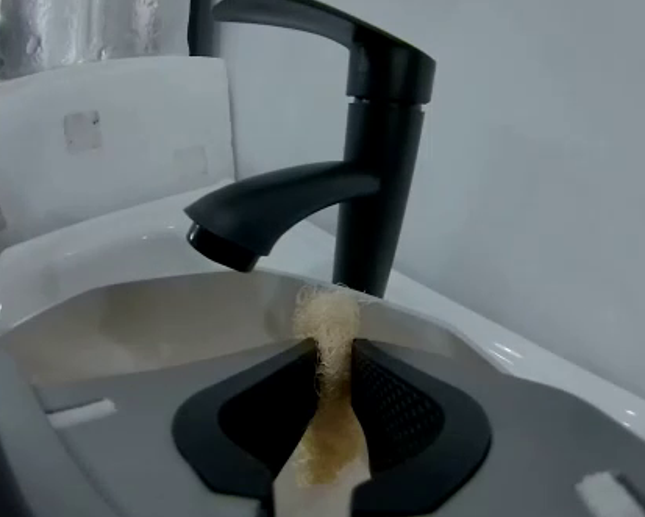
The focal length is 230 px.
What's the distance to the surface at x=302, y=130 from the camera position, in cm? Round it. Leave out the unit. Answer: 27
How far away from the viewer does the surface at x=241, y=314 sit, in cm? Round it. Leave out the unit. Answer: 15
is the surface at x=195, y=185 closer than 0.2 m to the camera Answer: no
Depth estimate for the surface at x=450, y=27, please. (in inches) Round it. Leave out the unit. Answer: 5
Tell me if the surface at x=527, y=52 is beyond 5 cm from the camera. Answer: yes
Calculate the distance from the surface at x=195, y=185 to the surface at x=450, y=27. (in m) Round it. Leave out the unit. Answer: 0.43
